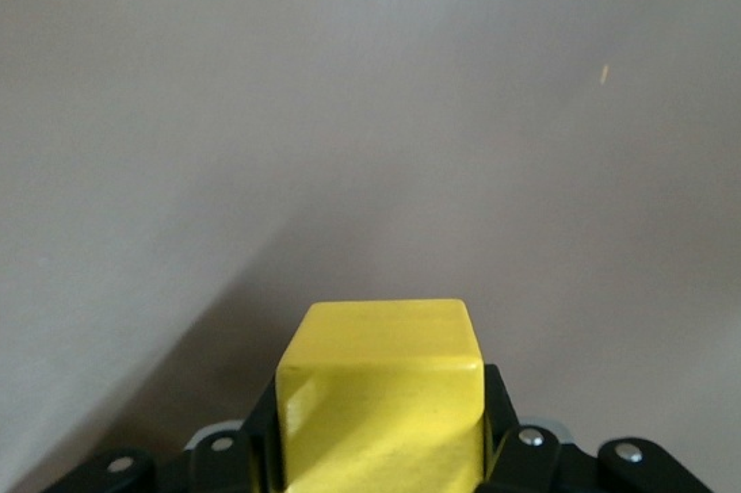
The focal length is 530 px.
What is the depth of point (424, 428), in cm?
13.1
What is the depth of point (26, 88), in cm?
32.0
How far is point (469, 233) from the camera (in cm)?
38.5
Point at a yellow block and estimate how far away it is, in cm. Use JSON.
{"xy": [381, 386], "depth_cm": 13.0}
